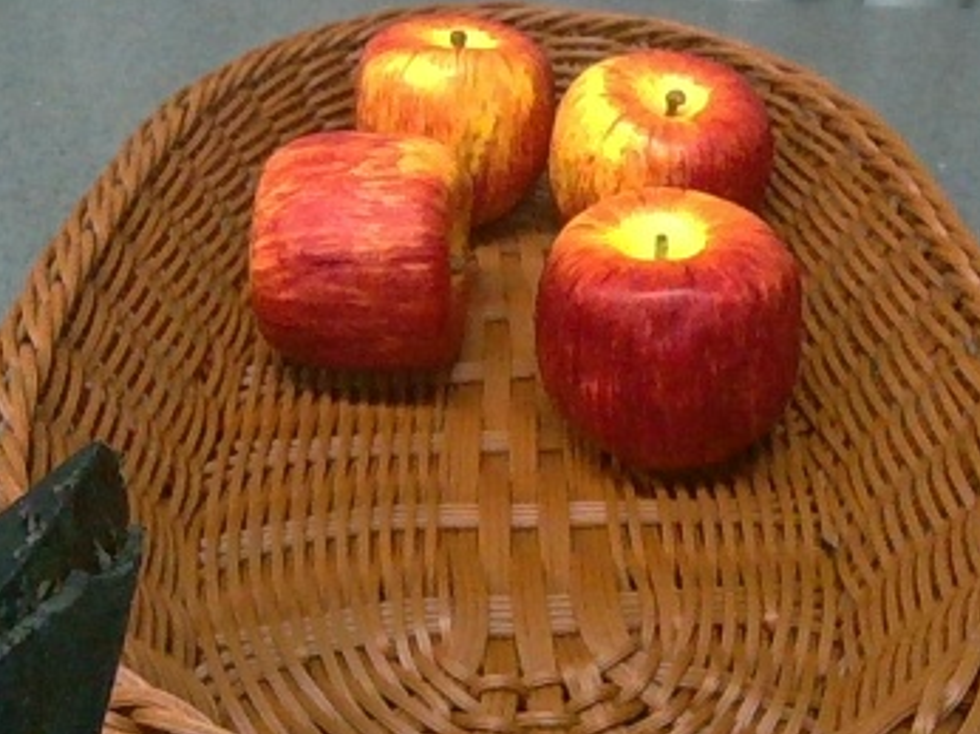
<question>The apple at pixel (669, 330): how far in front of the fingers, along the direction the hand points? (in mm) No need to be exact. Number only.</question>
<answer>134</answer>
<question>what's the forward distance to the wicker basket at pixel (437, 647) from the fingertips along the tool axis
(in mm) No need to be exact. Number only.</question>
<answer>91</answer>
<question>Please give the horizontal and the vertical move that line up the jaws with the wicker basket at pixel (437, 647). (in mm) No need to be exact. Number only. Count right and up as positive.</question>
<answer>[-18, -138]</answer>
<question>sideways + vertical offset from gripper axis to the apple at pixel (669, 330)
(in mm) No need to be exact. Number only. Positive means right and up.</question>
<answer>[35, -83]</answer>
